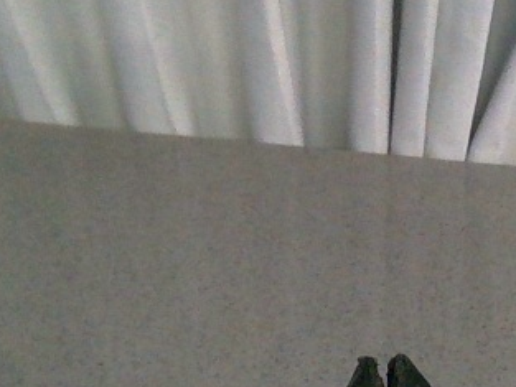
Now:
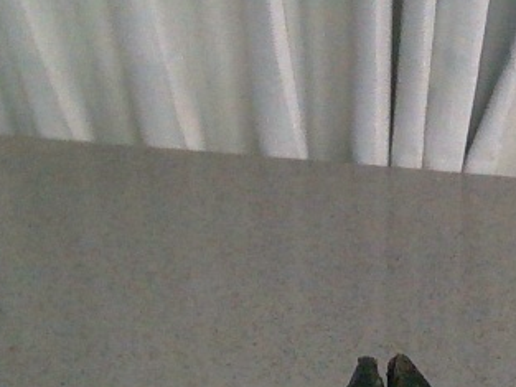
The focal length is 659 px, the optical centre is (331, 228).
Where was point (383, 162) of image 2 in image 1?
[382, 149]
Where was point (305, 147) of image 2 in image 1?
[301, 133]
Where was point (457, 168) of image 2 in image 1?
[461, 157]
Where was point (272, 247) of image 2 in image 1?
[265, 244]
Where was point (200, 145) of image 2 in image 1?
[190, 131]
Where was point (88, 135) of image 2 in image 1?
[72, 119]
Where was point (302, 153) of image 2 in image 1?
[297, 140]
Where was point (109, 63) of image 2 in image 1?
[93, 44]
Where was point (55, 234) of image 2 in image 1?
[35, 228]
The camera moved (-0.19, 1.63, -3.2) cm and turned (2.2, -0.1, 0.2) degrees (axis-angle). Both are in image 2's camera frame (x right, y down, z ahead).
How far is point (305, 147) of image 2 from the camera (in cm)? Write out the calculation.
In image 1: (301, 133)
Lens distortion: small
Corrected for the turn = (301, 133) rotated by (-2.2, 0.1, -0.2) degrees = (302, 159)
Disparity in y = 159 - 147 = 12 px
Pixels from centre = 159 - 228 = -69 px
Depth = (focal length × move down - pixels from centre × move ahead) / disparity = (659 × 1.63 - (-69) × (-3.2)) / 12 = (1074.17 - 220.8) / 12 = 853.37 / 12 = 71.1 cm
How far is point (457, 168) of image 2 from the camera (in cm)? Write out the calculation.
In image 1: (461, 157)
Lens distortion: small
Corrected for the turn = (461, 157) rotated by (-2.2, 0.1, -0.2) degrees = (462, 182)
Disparity in y = 182 - 168 = 14 px
Pixels from centre = 182 - 228 = -46 px
Depth = (focal length × move down - pixels from centre × move ahead) / disparity = (659 × 1.63 - (-46) × (-3.2)) / 14 = (1074.17 - 147.2) / 14 = 926.97 / 14 = 66.2 cm
